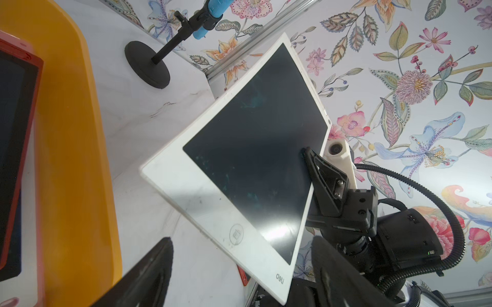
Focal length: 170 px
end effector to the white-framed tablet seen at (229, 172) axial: 0.042 m.
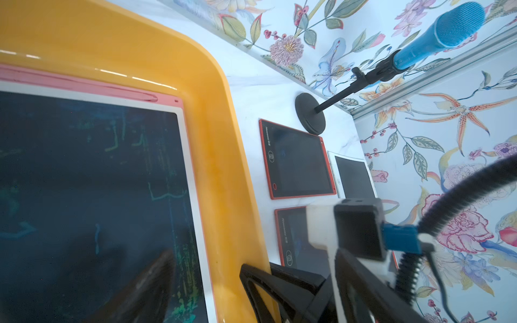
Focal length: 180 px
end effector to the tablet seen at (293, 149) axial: 0.284 m.
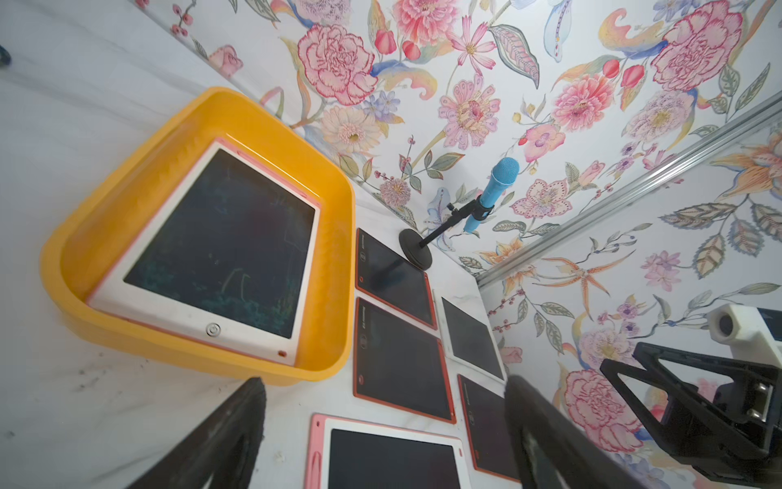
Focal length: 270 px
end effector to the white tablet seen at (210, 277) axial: 0.181 m.
